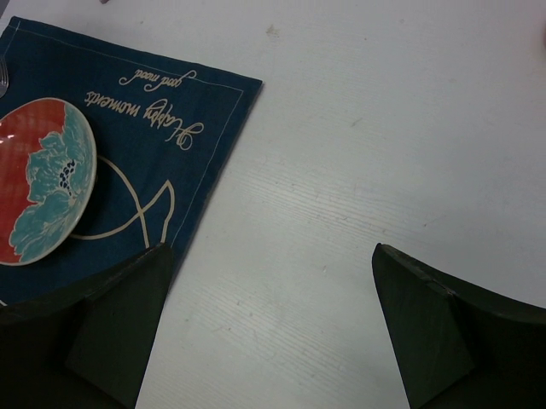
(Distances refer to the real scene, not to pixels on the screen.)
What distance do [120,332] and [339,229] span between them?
24.5 centimetres

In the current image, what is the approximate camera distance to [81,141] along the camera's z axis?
412 millimetres

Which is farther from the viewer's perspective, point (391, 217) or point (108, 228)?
point (108, 228)

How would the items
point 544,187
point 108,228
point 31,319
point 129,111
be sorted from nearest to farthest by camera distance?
point 31,319 < point 544,187 < point 108,228 < point 129,111

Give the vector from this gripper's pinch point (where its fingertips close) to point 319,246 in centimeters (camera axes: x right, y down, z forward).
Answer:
(4.7, 2.1, 17.2)

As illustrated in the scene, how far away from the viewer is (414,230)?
299mm

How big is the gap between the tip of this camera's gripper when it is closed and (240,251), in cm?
19.8

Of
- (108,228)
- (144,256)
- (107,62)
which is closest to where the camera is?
(144,256)

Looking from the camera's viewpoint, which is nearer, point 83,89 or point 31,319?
point 31,319

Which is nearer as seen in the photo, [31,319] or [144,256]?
[31,319]

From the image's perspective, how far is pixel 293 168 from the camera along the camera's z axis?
344 mm

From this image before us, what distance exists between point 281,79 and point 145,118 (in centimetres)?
17.3

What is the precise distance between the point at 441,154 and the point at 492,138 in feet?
0.145

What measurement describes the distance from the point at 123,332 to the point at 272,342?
23.7 centimetres

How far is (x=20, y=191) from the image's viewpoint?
43.6 cm

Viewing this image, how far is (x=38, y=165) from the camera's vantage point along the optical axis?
0.436 metres

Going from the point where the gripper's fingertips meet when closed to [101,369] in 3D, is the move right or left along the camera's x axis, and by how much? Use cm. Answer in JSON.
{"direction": "left", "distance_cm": 4.6}

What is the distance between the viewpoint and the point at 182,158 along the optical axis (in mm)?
382

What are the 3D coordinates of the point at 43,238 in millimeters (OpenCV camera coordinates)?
(-273, 42, 401)

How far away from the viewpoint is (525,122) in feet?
0.952

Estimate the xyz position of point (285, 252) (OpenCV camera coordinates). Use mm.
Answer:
(15, 48, 329)

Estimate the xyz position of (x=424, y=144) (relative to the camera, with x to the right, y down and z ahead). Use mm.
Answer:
(144, -55, 311)

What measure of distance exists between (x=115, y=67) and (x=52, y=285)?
287 millimetres

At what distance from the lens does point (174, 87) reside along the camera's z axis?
0.406 metres

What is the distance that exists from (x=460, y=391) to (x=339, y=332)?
0.767ft

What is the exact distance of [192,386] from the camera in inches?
12.98

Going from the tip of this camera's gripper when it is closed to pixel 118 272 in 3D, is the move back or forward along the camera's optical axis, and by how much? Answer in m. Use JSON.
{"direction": "back", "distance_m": 0.043}
